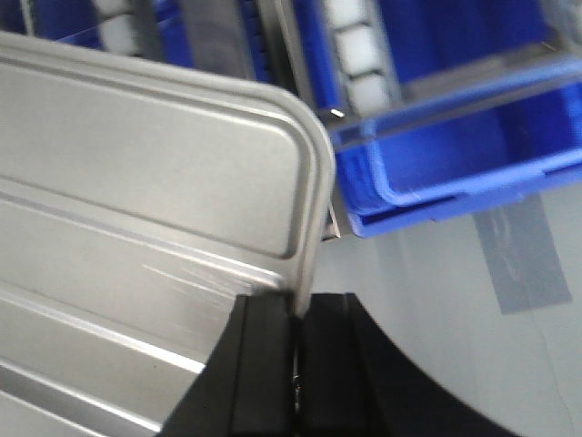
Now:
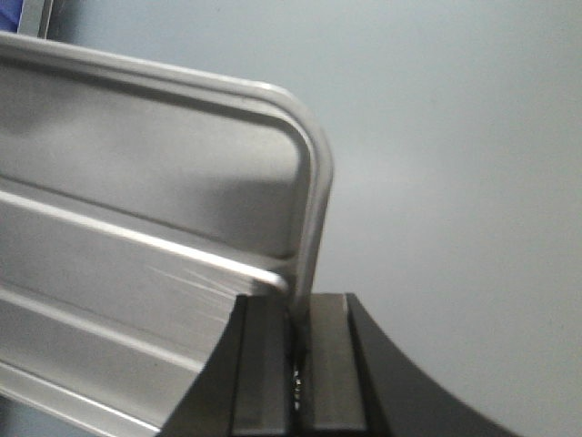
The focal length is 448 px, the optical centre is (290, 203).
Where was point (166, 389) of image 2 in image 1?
[170, 388]
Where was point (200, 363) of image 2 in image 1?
[200, 364]
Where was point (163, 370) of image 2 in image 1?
[166, 370]
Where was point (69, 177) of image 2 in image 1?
[74, 180]
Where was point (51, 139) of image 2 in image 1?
[56, 142]
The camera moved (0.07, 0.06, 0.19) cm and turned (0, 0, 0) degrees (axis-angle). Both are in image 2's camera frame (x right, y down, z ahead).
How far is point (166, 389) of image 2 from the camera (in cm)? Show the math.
Same point in image 1: (170, 388)
Lens distortion: small
Corrected for the turn = (170, 388) rotated by (0, 0, 0) degrees = (170, 388)
Disparity in x = 170 − 166 = 4 px, too small to triangulate
Estimated depth ≈ 14.1 cm
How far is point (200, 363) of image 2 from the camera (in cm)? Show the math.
Same point in image 1: (200, 364)
Lens distortion: small
Corrected for the turn = (200, 364) rotated by (0, 0, 0) degrees = (200, 364)
Disparity in y = 364 − 363 = 1 px, too small to triangulate
Estimated depth ≈ 13.5 cm
